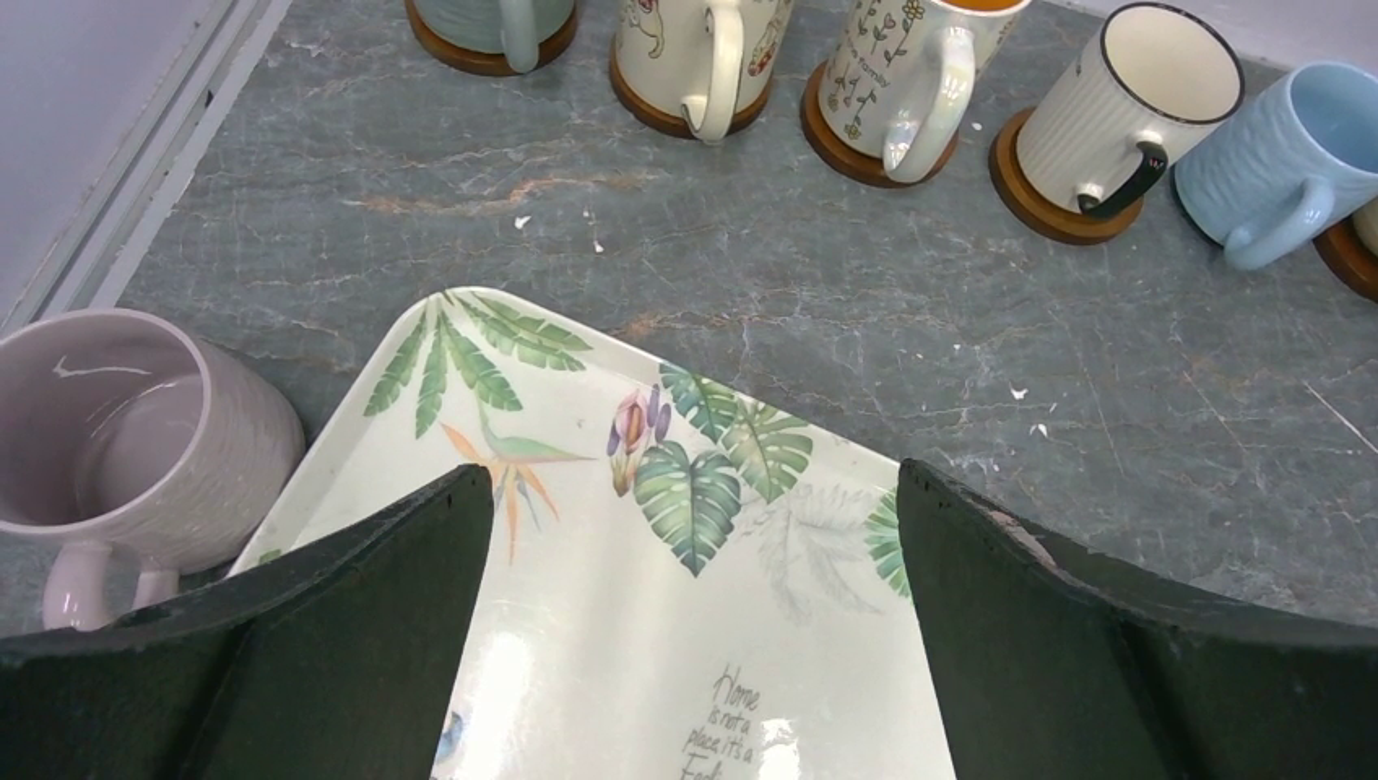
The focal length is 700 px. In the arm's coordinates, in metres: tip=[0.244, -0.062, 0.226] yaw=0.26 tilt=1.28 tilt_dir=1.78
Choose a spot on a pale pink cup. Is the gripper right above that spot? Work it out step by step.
Pale pink cup: pixel (150, 434)
Going straight down, the gripper lands at: (629, 594)
Error right in the image: about -0.233 m
Error up in the image: about 0.071 m
Image right, in the arm's axes = (cos(yaw), sin(yaw)) = (cos(0.26), sin(0.26)) = (0.966, 0.257)
Image up, in the arm's axes = (-sin(yaw), cos(yaw)) = (-0.257, 0.966)
Move = error right * image right + error up * image up = -0.233 * (0.966, 0.257) + 0.071 * (-0.257, 0.966) = (-0.243, 0.009) m
Goal = tip + move = (0.244, -0.062) + (-0.243, 0.009) = (0.001, -0.053) m
Length of the move = sqrt((-0.243)^2 + 0.009^2) = 0.243 m
Lined up (within 0.02 m)? 0.243 >= 0.02, so no
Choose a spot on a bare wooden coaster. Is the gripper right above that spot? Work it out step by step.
Bare wooden coaster: pixel (1083, 231)
Going straight down, the gripper lands at: (629, 594)
Error right in the image: about 0.292 m
Error up in the image: about 0.233 m
Image right, in the arm's axes = (cos(yaw), sin(yaw)) = (cos(0.26), sin(0.26)) = (0.966, 0.257)
Image up, in the arm's axes = (-sin(yaw), cos(yaw)) = (-0.257, 0.966)
Move = error right * image right + error up * image up = 0.292 * (0.966, 0.257) + 0.233 * (-0.257, 0.966) = (0.222, 0.300) m
Goal = tip + move = (0.244, -0.062) + (0.222, 0.300) = (0.466, 0.238) m
Length of the move = sqrt(0.222^2 + 0.300^2) = 0.373 m
Lined up (within 0.02 m)? 0.373 >= 0.02, so no
